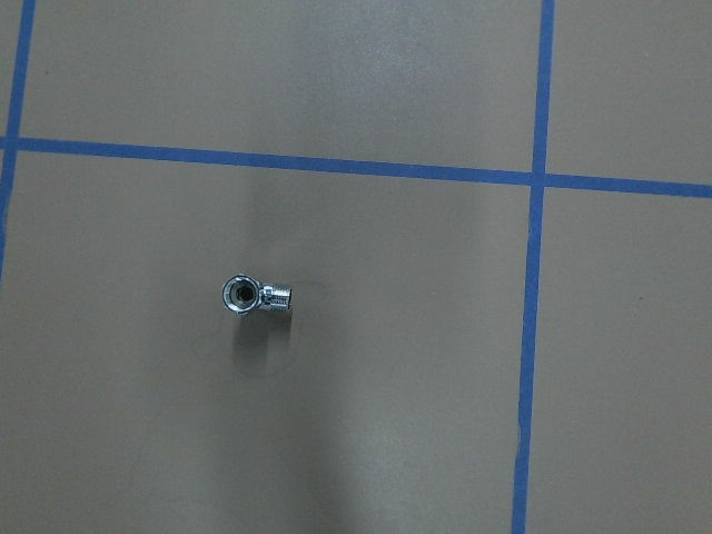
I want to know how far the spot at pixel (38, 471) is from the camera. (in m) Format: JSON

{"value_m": 0.376}

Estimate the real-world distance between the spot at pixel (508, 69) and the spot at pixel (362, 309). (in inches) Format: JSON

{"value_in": 8.5}

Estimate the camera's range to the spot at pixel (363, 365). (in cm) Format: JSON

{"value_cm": 38.1}

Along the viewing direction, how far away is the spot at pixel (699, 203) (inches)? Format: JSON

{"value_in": 15.3}

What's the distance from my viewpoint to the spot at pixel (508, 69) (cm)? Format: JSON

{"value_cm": 39.4}

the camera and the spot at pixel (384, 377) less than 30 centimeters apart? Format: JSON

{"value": false}

